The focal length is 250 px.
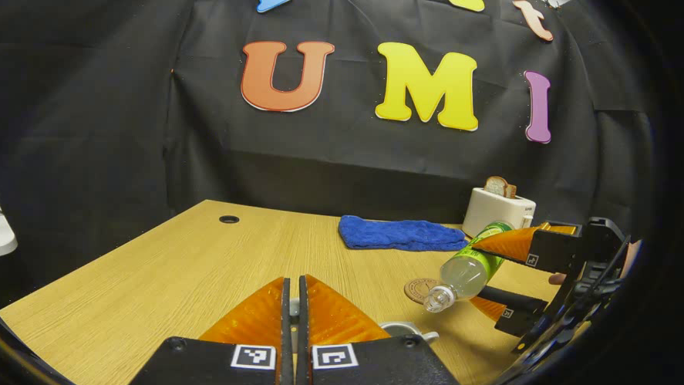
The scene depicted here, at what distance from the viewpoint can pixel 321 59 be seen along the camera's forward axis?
68.7 cm

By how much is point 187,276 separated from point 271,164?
0.483 metres

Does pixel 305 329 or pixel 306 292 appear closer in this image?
pixel 305 329

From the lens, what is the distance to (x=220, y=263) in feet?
1.241

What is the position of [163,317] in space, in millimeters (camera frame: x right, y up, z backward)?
(-204, -182, -206)

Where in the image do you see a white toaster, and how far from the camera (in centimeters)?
(498, 210), 54.8 centimeters

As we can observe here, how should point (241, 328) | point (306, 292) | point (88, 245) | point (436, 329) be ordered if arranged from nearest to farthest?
point (241, 328) < point (306, 292) < point (436, 329) < point (88, 245)

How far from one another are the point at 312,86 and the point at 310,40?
0.206 metres

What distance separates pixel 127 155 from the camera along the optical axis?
55.4 centimetres

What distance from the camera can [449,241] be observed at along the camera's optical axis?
0.574 metres

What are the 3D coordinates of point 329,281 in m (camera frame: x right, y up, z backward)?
(-0.015, -0.170, -0.389)

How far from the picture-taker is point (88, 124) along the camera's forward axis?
15.50 inches

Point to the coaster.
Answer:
(420, 291)

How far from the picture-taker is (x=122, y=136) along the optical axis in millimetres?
520

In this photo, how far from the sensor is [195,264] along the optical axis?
352mm

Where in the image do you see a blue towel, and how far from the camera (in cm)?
(395,234), 58.6 cm

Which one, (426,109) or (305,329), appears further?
(426,109)

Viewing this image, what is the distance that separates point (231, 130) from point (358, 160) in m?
0.418

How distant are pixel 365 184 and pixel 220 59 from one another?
0.699 meters

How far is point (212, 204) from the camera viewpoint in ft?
2.284
